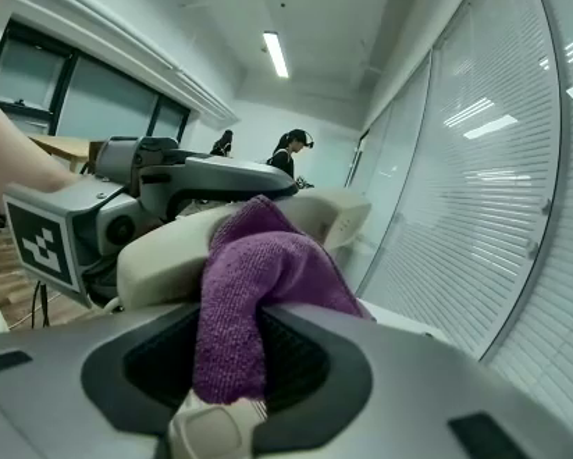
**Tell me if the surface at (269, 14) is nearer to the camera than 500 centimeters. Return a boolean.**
True

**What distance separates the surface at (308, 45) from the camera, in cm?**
300.4 centimeters.

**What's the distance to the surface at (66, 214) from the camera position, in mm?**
59 millimeters.

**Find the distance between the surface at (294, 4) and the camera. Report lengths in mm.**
2030 millimeters.

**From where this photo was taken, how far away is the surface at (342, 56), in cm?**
310.3 centimeters.

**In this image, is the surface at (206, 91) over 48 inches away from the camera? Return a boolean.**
True

